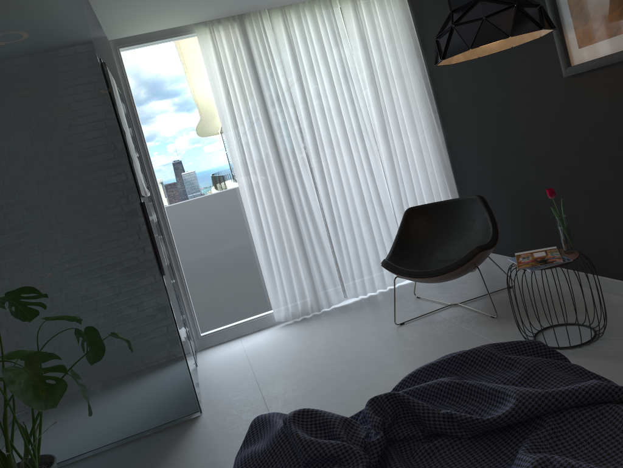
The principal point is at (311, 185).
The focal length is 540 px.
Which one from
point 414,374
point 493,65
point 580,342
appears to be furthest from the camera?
point 493,65

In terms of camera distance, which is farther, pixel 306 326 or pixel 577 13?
pixel 306 326

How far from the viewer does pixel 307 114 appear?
438 centimetres

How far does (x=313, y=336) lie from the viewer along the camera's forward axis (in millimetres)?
3924

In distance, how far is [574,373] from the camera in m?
1.40

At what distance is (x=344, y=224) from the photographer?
4.53 meters

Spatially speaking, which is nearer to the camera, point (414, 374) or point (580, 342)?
point (414, 374)

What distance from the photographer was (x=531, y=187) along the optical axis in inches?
147

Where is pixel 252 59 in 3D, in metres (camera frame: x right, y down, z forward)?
(-0.47, -1.00, 4.27)

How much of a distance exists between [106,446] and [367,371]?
59.5 inches

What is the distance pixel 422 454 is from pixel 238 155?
10.8 feet

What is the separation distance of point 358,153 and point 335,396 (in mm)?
2162

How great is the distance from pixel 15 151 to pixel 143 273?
941 mm

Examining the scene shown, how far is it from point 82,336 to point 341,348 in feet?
5.32

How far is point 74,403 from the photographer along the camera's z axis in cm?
295

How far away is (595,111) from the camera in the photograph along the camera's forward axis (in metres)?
3.00

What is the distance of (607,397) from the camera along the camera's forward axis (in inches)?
47.0

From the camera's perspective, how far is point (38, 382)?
6.53 ft

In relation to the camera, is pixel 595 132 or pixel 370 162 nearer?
pixel 595 132

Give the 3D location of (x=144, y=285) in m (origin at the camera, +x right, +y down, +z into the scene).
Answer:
(-0.94, 0.56, 3.03)

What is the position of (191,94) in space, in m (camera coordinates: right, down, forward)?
(-0.96, -0.74, 4.33)

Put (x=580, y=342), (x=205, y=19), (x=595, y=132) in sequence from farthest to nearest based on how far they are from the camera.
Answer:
(x=205, y=19)
(x=595, y=132)
(x=580, y=342)

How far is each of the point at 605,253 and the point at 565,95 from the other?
97 cm
